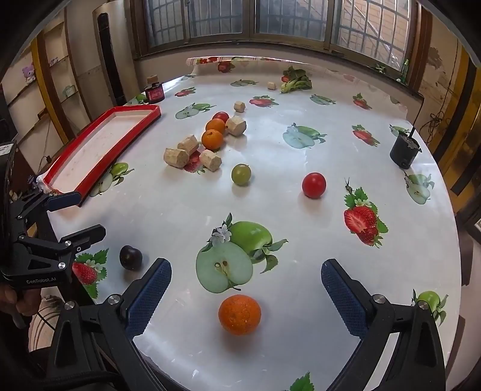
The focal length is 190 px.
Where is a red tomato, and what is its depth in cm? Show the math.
Position in the image: (314, 185)
Endpoints: (314, 172), (314, 199)
Apparent size = 199 - 172 = 27 px
True size ~ 3.4 cm
Depth = focal length * true size / apparent size = 190 * 3.4 / 27 = 23.9 cm
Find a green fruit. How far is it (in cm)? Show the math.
Position in the image: (241, 174)
Endpoints: (238, 185), (244, 164)
Apparent size = sqrt((244 - 238)**2 + (185 - 164)**2) = 22 px
True size ~ 2.9 cm
Depth = focal length * true size / apparent size = 190 * 2.9 / 22 = 25.0 cm
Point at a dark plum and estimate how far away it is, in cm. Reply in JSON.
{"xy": [130, 257], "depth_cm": 16.3}
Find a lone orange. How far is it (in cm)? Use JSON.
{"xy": [239, 314], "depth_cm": 12.9}
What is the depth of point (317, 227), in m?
0.21
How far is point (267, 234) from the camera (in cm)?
20.5
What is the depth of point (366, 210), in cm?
22.2
